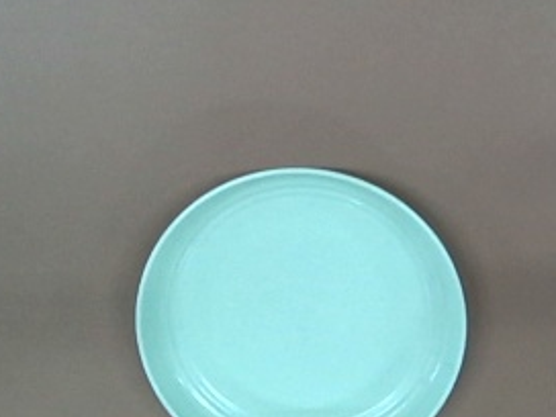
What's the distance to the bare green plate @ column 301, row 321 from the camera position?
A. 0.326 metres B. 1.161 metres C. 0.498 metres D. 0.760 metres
C. 0.498 metres
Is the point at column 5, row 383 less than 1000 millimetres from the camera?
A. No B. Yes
B. Yes
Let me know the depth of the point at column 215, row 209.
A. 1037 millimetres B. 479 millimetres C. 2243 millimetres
B. 479 millimetres
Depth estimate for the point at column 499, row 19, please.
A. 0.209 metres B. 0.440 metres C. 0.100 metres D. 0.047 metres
B. 0.440 metres
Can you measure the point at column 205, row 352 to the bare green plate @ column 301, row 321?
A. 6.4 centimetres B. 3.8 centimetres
A. 6.4 centimetres
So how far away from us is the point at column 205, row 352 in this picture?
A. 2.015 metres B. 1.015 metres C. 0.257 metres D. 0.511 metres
D. 0.511 metres
